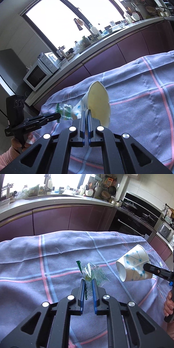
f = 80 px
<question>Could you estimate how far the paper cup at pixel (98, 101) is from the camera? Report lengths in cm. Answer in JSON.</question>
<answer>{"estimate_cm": 13.7}</answer>
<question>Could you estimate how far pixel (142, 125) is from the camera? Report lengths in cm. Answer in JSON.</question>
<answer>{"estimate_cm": 11.0}</answer>
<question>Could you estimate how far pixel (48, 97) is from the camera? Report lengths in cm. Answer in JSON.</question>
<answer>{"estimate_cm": 73.8}</answer>
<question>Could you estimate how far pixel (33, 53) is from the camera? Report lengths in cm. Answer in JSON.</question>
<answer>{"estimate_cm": 100.4}</answer>
